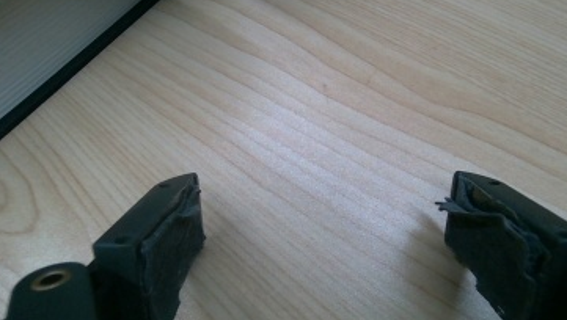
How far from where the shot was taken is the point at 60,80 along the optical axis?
13.6cm

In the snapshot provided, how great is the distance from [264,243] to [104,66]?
0.332 ft

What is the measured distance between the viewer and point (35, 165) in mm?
119

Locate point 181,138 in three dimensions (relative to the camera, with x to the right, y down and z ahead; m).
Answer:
(-0.036, -0.008, 0.124)

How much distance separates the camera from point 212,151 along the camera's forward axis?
0.395ft

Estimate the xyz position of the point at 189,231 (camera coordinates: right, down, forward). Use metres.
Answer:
(-0.022, 0.017, 0.080)

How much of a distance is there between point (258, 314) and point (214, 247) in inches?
0.93

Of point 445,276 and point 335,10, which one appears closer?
point 445,276

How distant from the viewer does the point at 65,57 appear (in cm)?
13.8

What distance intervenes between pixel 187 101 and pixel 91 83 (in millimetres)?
40

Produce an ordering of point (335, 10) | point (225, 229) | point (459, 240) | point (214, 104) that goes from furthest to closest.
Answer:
point (335, 10), point (214, 104), point (225, 229), point (459, 240)

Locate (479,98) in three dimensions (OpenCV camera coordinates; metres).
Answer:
(0.076, -0.024, 0.130)

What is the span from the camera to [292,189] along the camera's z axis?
0.112 m

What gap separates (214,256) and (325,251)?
0.109 feet

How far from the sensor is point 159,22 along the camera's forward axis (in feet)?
0.514

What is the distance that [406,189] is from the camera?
0.365ft

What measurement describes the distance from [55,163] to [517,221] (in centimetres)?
13.6

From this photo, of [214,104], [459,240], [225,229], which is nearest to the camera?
[459,240]

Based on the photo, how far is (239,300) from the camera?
0.095 metres

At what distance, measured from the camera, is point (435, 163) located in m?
0.116

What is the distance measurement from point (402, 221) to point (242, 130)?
63 mm

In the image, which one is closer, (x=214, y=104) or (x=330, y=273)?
(x=330, y=273)

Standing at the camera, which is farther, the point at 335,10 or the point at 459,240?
the point at 335,10
